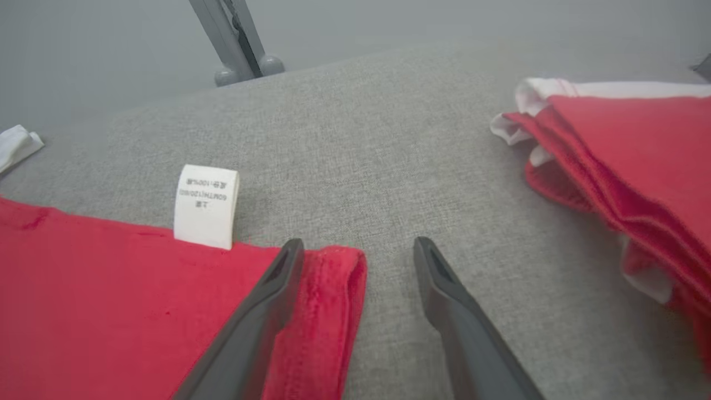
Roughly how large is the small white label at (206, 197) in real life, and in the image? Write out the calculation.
Actual span ≈ 3.4 cm
Opposite edges: (201, 244), (210, 167)
Span in pixels = √((210 - 201)² + (244 - 167)²) = 78 px
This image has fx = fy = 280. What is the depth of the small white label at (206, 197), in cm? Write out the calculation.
Depth = focal length × actual span / span in pixels = 280 × 3.4 / 78 = 12.2 cm
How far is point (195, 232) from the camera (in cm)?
11.8
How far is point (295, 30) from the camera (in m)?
0.418
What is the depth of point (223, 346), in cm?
6.1
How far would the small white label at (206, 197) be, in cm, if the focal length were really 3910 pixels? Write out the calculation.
Depth = focal length × actual span / span in pixels = 3910 × 3.4 / 78 = 170.4 cm
